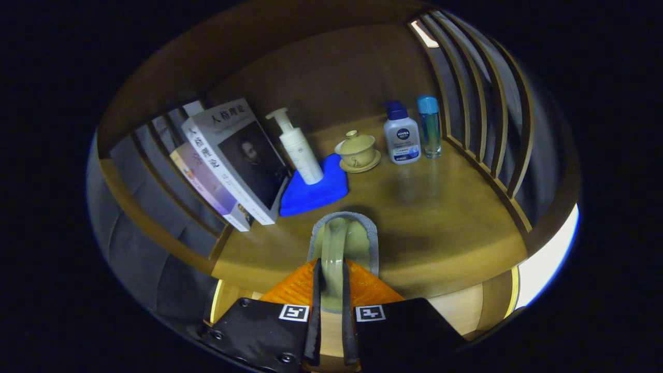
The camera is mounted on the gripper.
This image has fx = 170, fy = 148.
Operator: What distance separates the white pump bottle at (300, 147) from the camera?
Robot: roughly 282 mm
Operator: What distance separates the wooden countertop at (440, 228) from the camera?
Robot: roughly 181 mm
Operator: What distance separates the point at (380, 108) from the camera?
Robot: roughly 304 mm
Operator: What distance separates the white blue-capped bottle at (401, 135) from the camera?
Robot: roughly 256 mm
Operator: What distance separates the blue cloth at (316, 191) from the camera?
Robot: roughly 290 mm
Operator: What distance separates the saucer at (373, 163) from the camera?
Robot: roughly 310 mm
